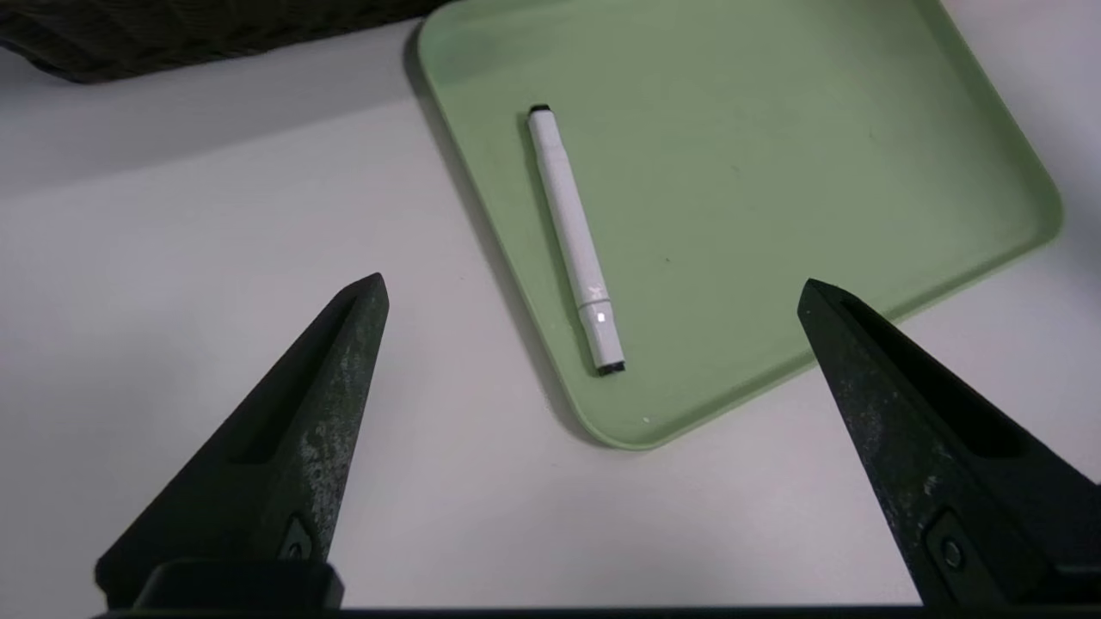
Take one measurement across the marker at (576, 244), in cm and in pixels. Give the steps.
Real span ≈ 15.2 cm
Edges: (538, 105), (613, 373)
Span in the image = sqrt((613 - 538)^2 + (373 - 105)^2) = 278 px
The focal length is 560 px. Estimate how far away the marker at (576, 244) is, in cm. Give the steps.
Distance = focal length * real span / span in the image = 560 * 15.2 / 278 = 30.6 cm
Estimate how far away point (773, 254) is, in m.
0.329
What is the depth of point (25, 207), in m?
0.252
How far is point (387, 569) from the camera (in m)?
0.244
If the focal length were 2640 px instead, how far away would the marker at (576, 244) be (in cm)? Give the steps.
Distance = focal length * real span / span in the image = 2640 * 15.2 / 278 = 144.3 cm
